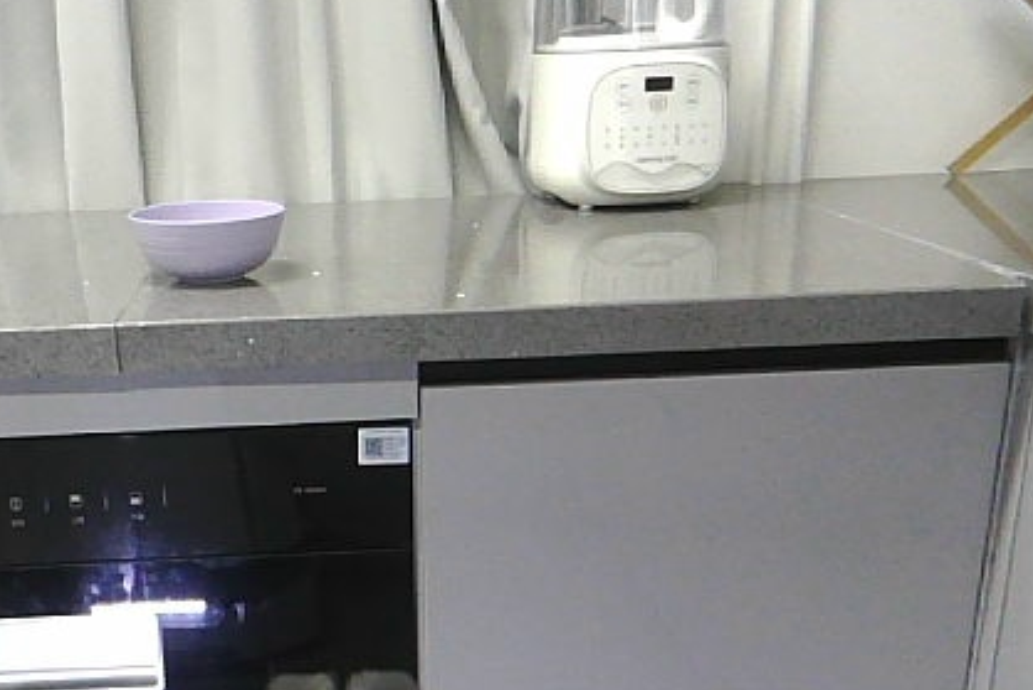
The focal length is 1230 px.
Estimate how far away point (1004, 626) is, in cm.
100.4
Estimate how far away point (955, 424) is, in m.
0.967
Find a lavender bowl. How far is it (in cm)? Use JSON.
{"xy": [189, 255], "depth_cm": 104.1}
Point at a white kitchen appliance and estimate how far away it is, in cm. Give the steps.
Location: (628, 21)
Endpoints: (535, 55), (727, 55)
Size in pixels = 727 - 535 = 192 px
Actual size ≈ 20.2 cm
Distance from the camera = focal length · actual size / size in pixels = 1230 · 20.2 / 192 = 129.4 cm
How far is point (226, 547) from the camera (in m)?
1.011
